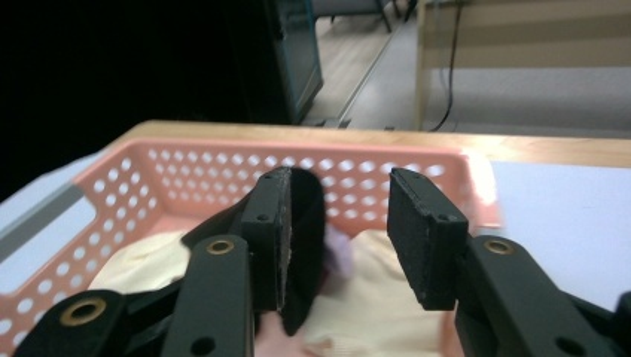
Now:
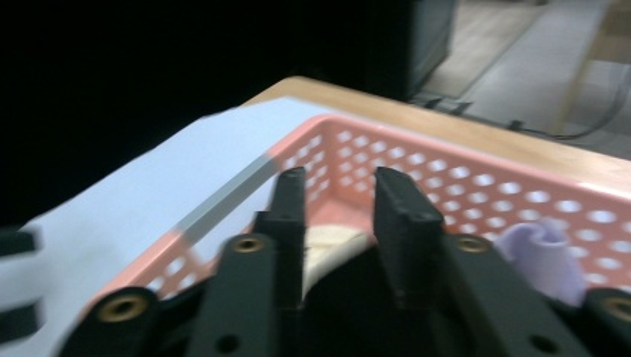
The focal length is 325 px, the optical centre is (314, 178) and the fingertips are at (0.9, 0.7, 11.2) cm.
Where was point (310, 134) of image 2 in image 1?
[117, 159]
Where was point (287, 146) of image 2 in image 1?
[91, 172]
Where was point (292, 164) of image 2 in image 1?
[102, 188]
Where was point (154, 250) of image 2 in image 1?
out of view
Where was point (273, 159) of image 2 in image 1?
[74, 186]
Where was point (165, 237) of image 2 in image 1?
out of view
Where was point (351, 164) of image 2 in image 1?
[174, 178]
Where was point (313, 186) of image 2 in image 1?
[137, 205]
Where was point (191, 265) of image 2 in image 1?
out of view
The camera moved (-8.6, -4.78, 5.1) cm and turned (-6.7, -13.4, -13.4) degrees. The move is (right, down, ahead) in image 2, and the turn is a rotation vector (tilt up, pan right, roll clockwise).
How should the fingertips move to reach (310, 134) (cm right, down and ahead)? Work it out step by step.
Match in image 1: (117, 159)
Lens distortion: small
Without the rotation = (117, 159) rotated by (6.7, 13.4, 13.4) degrees = (219, 91)
Parallax in x = 219 − 310 = -91 px
Pixels from centre = 219 − 314 = -95 px
Depth = (focal length × move right − pixels from centre × move ahead) ÷ parallax = (325 × (-8.6) − (-95) × 5.1) ÷ (-91) = (-2795 − (-484.5)) ÷ (-91) = -2310.5 ÷ (-91) = 25.4 cm
Right of the camera = (x − centre x) × depth ÷ focal length = (310 − 314) × 25.4 ÷ 325 = -0.3 cm
Down from the camera = (y − centre y) × depth ÷ focal length = (134 − 178) × 25.4 ÷ 325 = -3.4 cm
Offset = (right, down, depth) − fingertips = (-0.3, -3.4, 25.4) − (0.9, 0.7, 11.2) = (-1.2, -4.1, 14.2) cm
Between the fingers? no
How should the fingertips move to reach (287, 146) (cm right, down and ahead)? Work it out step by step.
Match in image 1: (91, 172)
Lens distortion: small
Without the rotation = (91, 172) rotated by (6.7, 13.4, 13.4) degrees = (196, 99)
Parallax in x = 196 − 287 = -91 px
Pixels from centre = 196 − 314 = -118 px
Depth = (focal length × move right − pixels from centre × move ahead) ÷ parallax = (325 × (-8.6) − (-118) × 5.1) ÷ (-91) = (-2795 − (-601.8)) ÷ (-91) = -2193.2 ÷ (-91) = 24.1 cm
Right of the camera = (x − centre x) × depth ÷ focal length = (287 − 314) × 24.1 ÷ 325 = -2.0 cm
Down from the camera = (y − centre y) × depth ÷ focal length = (146 − 178) × 24.1 ÷ 325 = -2.4 cm
Offset = (right, down, depth) − fingertips = (-2.0, -2.4, 24.1) − (0.9, 0.7, 11.2) = (-2.9, -3.1, 12.9) cm
Between the fingers? no
